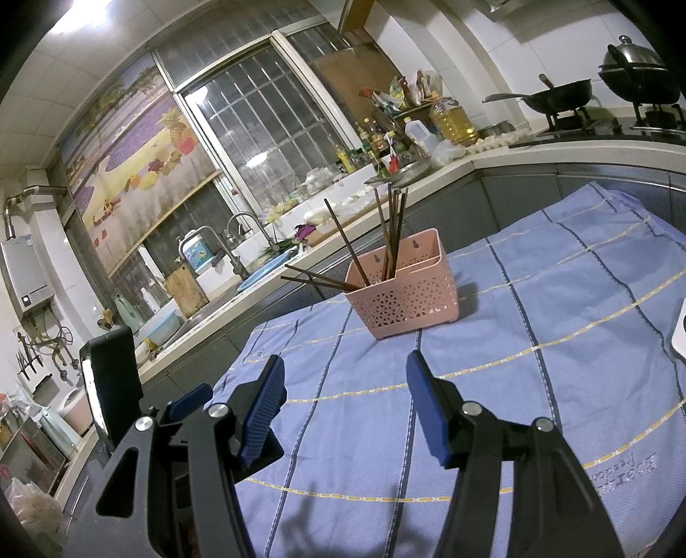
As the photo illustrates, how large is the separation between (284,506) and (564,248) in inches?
23.08

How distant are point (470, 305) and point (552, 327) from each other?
0.147m

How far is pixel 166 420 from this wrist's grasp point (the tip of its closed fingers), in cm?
17.4

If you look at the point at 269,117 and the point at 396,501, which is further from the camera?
the point at 269,117

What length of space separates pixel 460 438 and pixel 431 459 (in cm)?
21.2

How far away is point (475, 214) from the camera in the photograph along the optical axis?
0.904m

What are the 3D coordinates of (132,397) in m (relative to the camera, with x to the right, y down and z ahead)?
(-0.119, 0.057, 0.102)

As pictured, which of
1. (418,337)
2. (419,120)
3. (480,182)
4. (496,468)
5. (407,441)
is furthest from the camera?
(419,120)

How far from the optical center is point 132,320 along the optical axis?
4.408 ft

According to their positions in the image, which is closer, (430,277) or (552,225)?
(430,277)

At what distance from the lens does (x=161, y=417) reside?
0.544 ft

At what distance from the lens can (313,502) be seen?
246mm

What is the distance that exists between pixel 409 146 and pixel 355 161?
1.045 feet

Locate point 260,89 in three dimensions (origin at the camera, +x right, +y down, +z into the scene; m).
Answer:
(-0.548, -1.322, 1.258)

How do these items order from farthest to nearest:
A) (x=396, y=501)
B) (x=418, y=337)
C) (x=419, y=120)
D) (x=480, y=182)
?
(x=419, y=120) > (x=480, y=182) > (x=418, y=337) > (x=396, y=501)

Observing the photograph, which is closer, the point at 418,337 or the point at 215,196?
the point at 418,337

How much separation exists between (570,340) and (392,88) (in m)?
1.393

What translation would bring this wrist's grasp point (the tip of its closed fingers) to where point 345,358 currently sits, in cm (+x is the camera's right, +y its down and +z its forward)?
(-0.1, 7.5, 32.3)

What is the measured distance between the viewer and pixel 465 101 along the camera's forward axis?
3.176 ft

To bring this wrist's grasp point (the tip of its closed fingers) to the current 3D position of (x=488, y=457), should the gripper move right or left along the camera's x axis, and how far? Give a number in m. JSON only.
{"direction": "right", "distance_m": 0.038}

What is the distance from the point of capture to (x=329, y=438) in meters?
0.319

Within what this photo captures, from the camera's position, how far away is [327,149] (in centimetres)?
146.5

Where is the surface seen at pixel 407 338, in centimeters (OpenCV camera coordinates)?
(10.0, 7.0, 41.3)

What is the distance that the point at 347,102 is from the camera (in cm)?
122.8

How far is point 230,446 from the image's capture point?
2.64 inches

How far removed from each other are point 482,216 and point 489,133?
47.2 centimetres

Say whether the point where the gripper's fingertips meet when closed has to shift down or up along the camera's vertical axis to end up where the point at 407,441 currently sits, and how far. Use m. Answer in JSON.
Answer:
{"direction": "down", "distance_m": 0.131}
